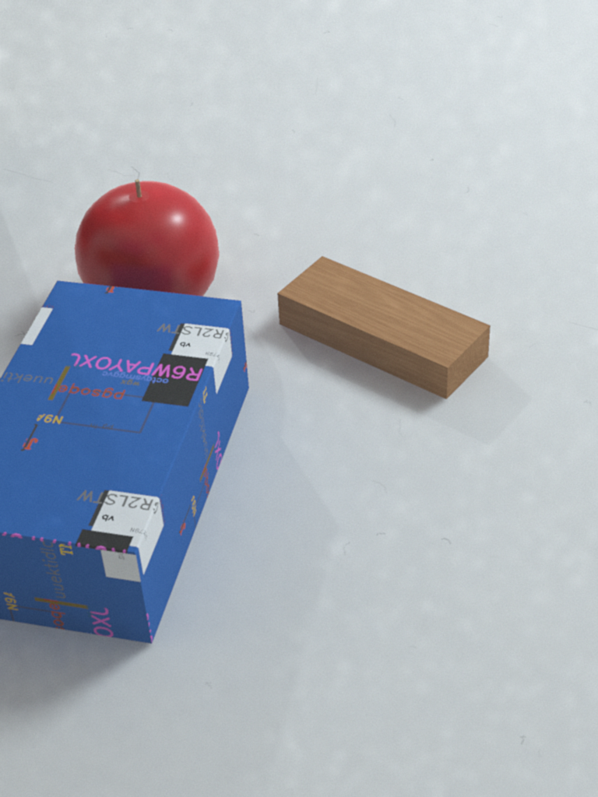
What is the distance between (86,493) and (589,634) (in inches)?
9.10

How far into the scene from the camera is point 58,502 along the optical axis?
23.73 inches

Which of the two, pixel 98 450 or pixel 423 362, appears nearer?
pixel 98 450

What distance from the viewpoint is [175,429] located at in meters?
0.634

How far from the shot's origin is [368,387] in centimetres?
74.2

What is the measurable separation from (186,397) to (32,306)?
0.639 feet

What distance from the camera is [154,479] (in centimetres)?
61.1

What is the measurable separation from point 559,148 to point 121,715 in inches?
19.72

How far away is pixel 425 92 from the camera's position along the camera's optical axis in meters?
0.969

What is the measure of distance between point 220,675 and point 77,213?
0.376m

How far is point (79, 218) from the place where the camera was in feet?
2.861

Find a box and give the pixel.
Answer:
(112, 451)

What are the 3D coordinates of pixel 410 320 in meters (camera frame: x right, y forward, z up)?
(0.060, 0.747, 0.042)

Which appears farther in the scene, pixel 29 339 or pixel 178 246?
pixel 178 246

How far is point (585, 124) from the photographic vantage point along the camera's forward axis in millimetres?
929

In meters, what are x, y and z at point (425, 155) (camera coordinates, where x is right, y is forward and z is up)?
(0.083, 0.909, 0.160)

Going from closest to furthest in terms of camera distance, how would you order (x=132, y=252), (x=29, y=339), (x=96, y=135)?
1. (x=29, y=339)
2. (x=132, y=252)
3. (x=96, y=135)

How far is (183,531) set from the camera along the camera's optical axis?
0.648 m
